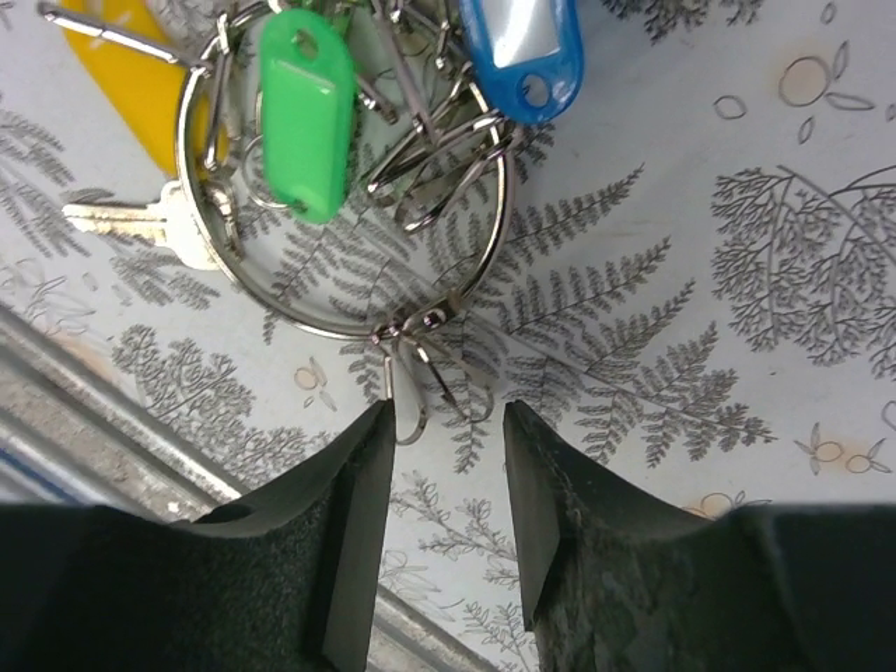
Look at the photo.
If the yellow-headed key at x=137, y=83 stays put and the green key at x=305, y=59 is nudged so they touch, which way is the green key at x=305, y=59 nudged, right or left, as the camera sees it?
Left.

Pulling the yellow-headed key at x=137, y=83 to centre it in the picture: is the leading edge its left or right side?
Right.

